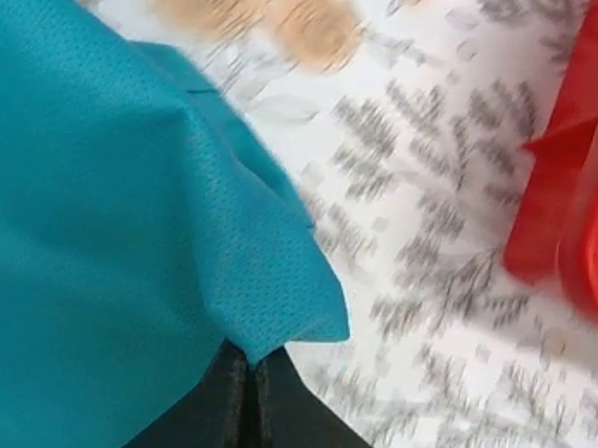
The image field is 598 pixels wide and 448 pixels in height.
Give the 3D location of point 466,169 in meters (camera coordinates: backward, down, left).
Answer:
(-0.247, -0.019, -0.059)

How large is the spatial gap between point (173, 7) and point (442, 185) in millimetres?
111

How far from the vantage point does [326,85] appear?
239 mm

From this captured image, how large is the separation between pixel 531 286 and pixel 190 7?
0.15 meters

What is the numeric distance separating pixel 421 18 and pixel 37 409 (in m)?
0.18

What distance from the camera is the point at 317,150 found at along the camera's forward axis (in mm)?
236

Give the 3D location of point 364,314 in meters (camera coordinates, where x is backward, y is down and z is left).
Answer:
(-0.234, 0.031, -0.022)

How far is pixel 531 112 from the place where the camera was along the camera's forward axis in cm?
25.4

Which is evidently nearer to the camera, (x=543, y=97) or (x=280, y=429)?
(x=280, y=429)

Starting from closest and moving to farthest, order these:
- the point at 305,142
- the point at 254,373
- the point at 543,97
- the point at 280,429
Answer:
the point at 280,429 → the point at 254,373 → the point at 305,142 → the point at 543,97

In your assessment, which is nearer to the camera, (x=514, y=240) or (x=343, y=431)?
(x=343, y=431)

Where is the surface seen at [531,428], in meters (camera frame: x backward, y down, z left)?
(-0.243, 0.073, -0.083)

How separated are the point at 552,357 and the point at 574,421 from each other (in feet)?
0.08

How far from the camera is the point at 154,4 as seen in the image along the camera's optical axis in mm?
229

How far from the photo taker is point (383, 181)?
240mm

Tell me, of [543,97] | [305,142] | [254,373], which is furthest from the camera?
[543,97]

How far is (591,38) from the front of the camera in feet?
0.81

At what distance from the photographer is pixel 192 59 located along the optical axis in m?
0.23

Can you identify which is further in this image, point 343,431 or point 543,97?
point 543,97

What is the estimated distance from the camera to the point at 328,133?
237mm

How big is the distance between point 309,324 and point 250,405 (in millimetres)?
38

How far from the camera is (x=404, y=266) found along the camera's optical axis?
0.24 metres

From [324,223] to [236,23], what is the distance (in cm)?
7.5
